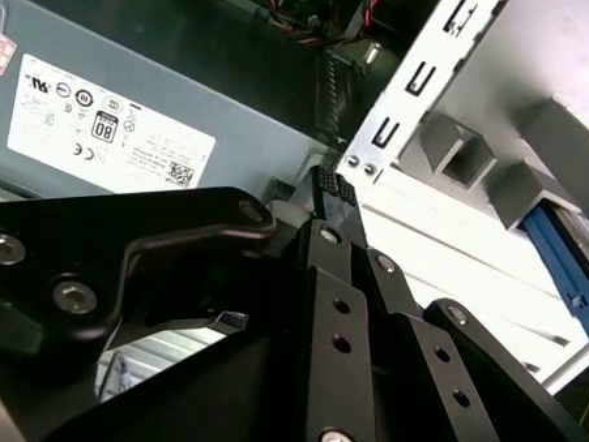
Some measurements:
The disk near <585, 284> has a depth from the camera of 28.1cm.
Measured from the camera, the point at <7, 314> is 6.6cm away.
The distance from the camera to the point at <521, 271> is 42.8cm.
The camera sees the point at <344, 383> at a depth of 7.5cm.
